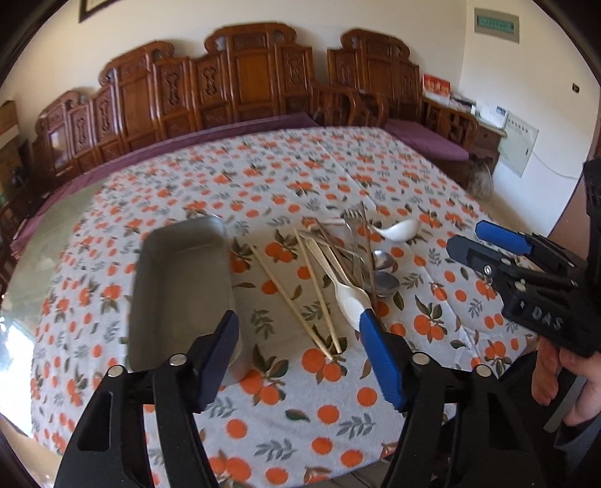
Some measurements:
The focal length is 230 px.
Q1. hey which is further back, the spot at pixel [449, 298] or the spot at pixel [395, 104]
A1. the spot at pixel [395, 104]

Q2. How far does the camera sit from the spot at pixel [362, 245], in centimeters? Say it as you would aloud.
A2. thirty-three centimetres

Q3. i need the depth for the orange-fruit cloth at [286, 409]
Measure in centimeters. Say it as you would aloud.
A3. nineteen centimetres

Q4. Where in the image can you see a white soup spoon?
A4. [400, 229]

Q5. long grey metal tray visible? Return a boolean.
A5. true

